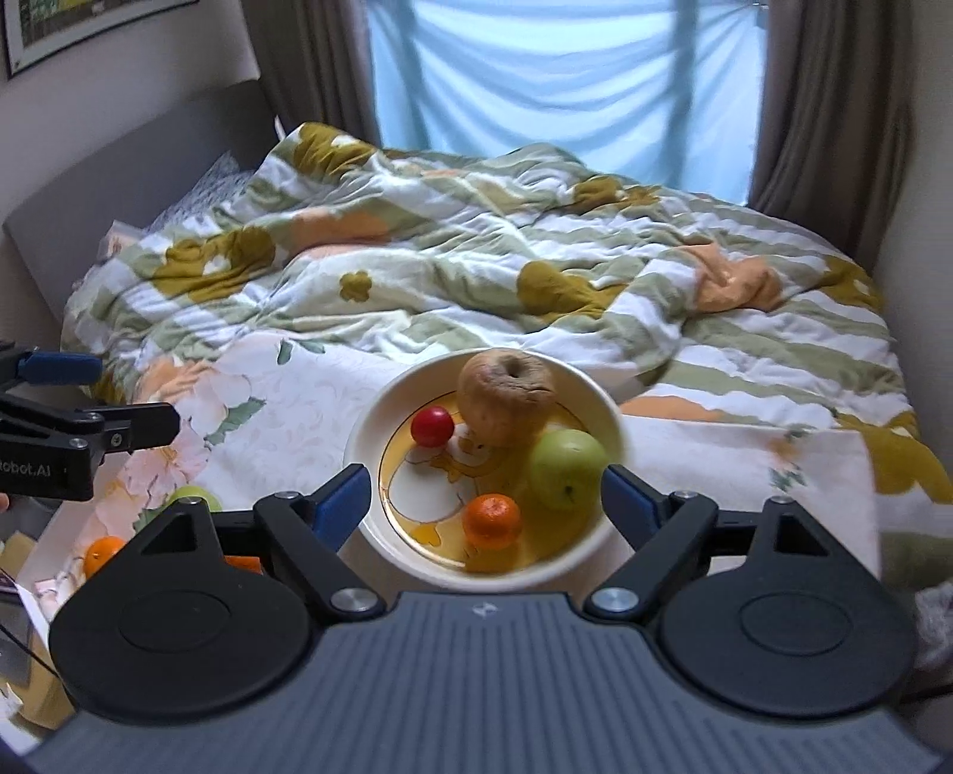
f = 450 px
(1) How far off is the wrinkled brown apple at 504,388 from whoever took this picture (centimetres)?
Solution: 28.5 centimetres.
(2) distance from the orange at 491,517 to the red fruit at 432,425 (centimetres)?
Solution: 8.9 centimetres.
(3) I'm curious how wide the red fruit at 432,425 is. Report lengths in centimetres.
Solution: 3.2 centimetres.
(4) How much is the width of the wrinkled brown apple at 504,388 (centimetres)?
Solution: 6.6 centimetres.
